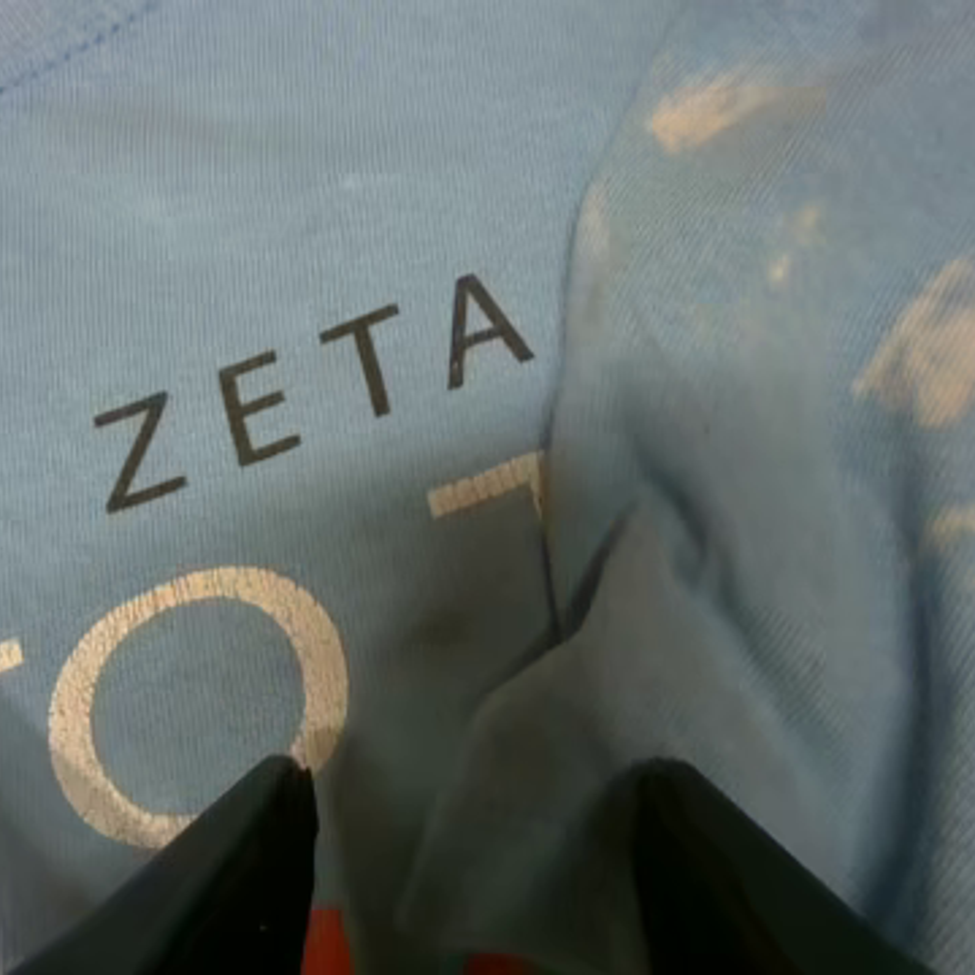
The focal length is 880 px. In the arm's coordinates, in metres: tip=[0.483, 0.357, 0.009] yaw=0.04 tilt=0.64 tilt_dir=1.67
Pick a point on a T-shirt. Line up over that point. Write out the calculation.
T-shirt: pixel (90, 269)
Where the gripper would land: (473, 796)
Offset right in the image ≈ -0.055 m
Offset up in the image ≈ 0.070 m
Image right, in the arm's axes = (cos(yaw), sin(yaw)) = (cos(0.04), sin(0.04)) = (0.999, 0.040)
Image up, in the arm's axes = (-sin(yaw), cos(yaw)) = (-0.040, 0.999)
Move = offset right · image right + offset up · image up = -0.055 · (0.999, 0.040) + 0.070 · (-0.040, 0.999) = (-0.058, 0.068) m
New position = tip + move = (0.483, 0.357) + (-0.058, 0.068) = (0.425, 0.425) m
Distance to move = √((-0.058)² + 0.068²) = 0.089 m
Lined up before moving (within 0.02 m)? 0.089 ≥ 0.02, so no
